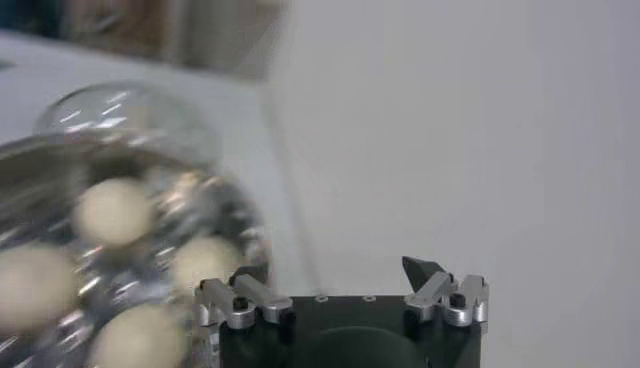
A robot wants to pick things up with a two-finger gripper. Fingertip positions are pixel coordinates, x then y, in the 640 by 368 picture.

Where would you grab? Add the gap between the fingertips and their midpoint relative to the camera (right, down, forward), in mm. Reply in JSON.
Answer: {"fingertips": [[70, 221], [163, 212]], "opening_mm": 90, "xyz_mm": [-230, 30, 370]}

